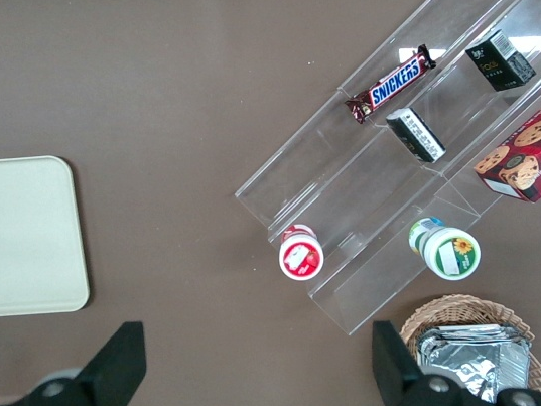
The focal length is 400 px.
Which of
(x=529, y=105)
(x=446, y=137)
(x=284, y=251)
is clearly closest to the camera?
(x=284, y=251)

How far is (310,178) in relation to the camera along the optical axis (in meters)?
0.624

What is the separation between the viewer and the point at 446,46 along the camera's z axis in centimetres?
56.9

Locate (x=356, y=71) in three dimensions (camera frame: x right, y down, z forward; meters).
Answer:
(0.128, -0.198, 0.588)

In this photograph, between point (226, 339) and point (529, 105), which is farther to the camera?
point (226, 339)

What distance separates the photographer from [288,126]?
0.614 m

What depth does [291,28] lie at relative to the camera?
23.16 inches

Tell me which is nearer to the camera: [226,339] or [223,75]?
[223,75]

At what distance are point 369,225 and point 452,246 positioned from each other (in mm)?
251

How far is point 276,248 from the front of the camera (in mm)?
641

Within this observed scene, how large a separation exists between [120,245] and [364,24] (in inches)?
20.16

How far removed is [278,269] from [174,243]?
173mm

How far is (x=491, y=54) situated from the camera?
1.441ft

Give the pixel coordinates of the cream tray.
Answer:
[14, 236]

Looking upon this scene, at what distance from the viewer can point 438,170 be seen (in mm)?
526

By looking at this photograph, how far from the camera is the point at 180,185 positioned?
0.638m

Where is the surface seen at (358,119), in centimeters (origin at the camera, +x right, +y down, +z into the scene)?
(12.1, -11.6, 54.5)

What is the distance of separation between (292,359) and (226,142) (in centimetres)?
37.3
